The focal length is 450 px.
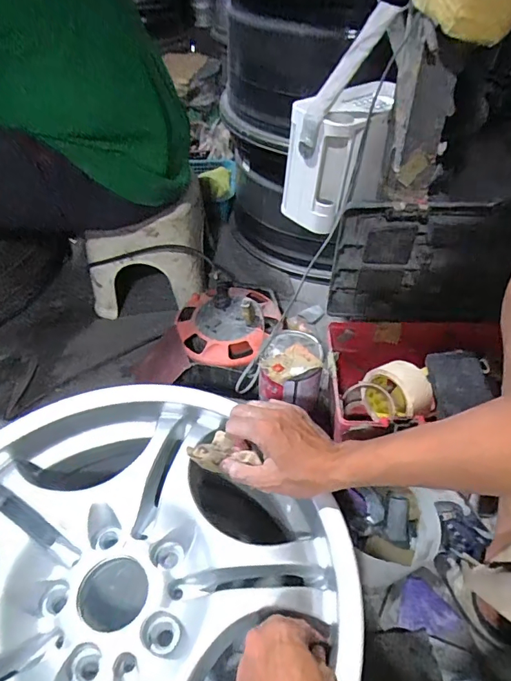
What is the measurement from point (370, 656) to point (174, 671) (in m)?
0.271

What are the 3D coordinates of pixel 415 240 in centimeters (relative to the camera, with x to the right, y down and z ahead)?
(22.5, -14.1, 63.6)

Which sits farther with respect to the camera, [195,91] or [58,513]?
[195,91]

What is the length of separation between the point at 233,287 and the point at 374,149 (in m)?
0.393

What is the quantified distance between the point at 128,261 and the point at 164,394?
0.365 metres

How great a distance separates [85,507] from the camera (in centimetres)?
48.7

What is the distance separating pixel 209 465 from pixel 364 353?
0.361 m

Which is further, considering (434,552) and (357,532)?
(357,532)

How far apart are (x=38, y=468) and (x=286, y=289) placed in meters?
0.609

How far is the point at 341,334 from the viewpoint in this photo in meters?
0.736

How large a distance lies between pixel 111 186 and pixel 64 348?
1.186 feet

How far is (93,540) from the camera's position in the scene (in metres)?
0.480

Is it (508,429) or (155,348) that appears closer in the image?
(508,429)

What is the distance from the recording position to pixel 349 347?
2.462 ft

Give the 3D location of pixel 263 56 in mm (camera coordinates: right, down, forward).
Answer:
(13, -463, 735)

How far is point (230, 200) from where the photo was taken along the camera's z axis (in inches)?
43.05

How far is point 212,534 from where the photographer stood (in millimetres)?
457

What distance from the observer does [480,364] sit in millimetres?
707

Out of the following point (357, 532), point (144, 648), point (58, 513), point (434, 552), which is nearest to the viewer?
point (144, 648)

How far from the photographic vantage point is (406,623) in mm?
580

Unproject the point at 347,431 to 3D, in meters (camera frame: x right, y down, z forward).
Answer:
(0.123, 0.122, 0.602)

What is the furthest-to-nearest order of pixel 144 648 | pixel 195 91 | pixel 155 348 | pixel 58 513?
pixel 195 91 > pixel 155 348 > pixel 58 513 > pixel 144 648

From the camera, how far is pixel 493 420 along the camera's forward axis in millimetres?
355
